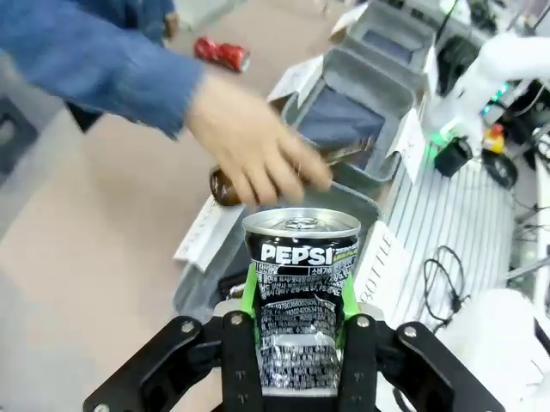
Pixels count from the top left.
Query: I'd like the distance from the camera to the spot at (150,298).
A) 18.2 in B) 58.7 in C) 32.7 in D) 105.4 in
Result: A
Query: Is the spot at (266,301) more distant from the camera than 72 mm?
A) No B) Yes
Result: B
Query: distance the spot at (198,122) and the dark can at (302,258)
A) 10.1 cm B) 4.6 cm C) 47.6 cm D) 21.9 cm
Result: D
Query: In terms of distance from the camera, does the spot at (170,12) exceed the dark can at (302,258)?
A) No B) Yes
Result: B
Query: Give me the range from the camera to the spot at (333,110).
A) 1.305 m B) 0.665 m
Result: B
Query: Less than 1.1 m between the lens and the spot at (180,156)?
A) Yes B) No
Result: A
